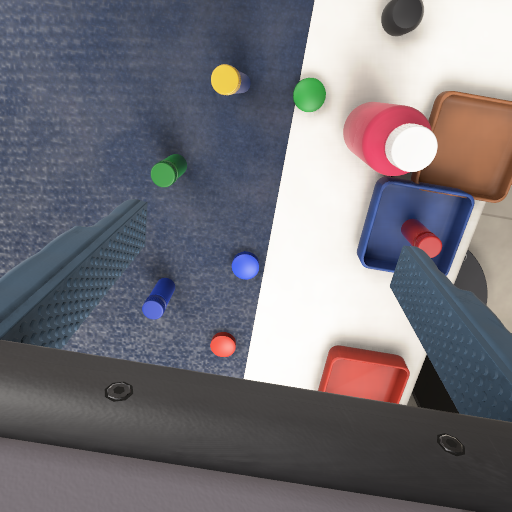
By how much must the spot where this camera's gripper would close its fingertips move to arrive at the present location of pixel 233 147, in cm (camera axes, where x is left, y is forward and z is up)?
(2.9, 17.1, 9.5)

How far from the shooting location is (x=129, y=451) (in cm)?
6.1

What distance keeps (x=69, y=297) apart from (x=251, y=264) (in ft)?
0.950

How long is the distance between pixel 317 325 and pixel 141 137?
0.264 m

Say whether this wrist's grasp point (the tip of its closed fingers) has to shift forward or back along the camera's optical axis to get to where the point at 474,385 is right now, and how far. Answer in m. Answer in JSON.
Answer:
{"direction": "back", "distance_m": 0.082}

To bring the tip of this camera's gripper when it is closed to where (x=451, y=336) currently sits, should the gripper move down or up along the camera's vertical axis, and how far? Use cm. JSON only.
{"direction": "down", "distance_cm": 3.4}

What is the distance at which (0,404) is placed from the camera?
0.209 feet

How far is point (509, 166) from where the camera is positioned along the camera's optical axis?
0.367 meters

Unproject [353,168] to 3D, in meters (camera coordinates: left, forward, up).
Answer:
(-0.091, 0.382, 0.082)

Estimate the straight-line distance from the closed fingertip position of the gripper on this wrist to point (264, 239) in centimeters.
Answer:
20.4

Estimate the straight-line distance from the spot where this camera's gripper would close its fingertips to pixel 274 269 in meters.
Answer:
0.218

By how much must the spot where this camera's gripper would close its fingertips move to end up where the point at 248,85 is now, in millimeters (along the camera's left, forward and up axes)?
(14, 125, 134)

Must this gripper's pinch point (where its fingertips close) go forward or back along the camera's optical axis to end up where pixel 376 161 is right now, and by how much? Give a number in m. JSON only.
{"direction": "forward", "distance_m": 0.074}

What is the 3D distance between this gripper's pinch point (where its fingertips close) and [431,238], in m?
0.196

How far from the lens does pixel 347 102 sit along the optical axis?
36.1 centimetres

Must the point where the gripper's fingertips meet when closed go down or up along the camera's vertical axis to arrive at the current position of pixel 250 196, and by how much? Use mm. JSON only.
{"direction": "up", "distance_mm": 52}

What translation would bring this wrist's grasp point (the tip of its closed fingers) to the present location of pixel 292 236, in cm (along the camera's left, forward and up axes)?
(-2.9, 20.2, 1.4)

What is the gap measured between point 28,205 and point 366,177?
0.334 metres

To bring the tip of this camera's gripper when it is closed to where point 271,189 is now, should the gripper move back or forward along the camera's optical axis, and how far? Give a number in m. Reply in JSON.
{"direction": "forward", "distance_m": 0.184}

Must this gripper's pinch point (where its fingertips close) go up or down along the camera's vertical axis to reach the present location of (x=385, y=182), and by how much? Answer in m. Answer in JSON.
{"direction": "up", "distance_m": 0.060}
